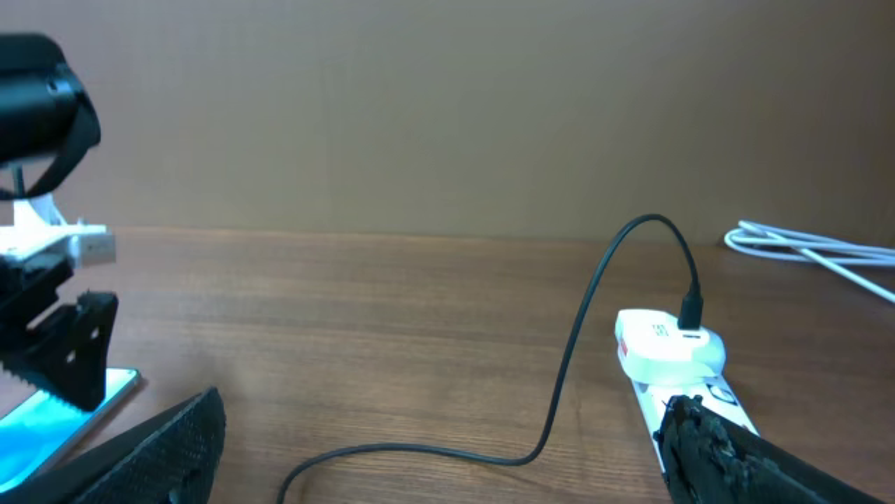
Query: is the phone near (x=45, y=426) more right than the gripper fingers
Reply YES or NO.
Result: NO
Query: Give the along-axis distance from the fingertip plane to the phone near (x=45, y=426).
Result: Roughly 17.1 cm
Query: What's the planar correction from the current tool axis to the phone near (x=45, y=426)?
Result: 29.0 cm to the left and 18.0 cm down
